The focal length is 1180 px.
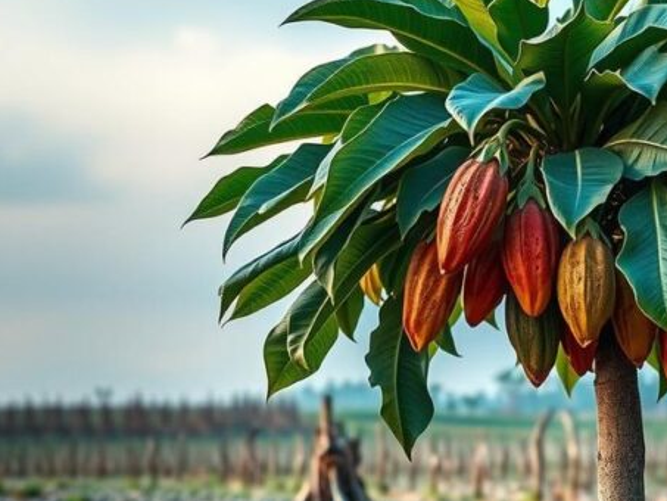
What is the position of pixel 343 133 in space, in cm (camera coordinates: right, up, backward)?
(3, 33, -331)

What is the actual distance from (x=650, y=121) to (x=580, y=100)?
0.21m

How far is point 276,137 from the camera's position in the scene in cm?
375

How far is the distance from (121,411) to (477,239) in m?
47.1

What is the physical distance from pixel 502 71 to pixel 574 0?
25.1 inches

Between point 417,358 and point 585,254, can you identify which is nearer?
point 585,254

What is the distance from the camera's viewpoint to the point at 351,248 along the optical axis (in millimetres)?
3491

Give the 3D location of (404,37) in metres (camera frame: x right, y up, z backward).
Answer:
(0.21, 0.62, -3.46)

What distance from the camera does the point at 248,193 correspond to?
3.45m

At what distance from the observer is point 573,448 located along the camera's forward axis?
2690 centimetres

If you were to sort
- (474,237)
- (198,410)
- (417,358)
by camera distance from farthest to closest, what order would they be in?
1. (198,410)
2. (417,358)
3. (474,237)

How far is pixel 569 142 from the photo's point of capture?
11.3ft

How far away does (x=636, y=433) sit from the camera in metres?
3.62

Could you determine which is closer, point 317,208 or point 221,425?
point 317,208

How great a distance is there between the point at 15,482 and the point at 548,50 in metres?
37.1

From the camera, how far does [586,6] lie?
3515mm

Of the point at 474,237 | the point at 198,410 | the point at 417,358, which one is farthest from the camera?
the point at 198,410

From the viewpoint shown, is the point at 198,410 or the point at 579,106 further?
the point at 198,410

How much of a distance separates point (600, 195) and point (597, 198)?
1 centimetres

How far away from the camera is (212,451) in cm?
4714

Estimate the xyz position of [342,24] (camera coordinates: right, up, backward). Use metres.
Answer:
(0.03, 0.65, -3.42)

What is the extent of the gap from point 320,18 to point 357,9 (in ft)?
0.36

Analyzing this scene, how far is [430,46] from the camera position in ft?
11.2
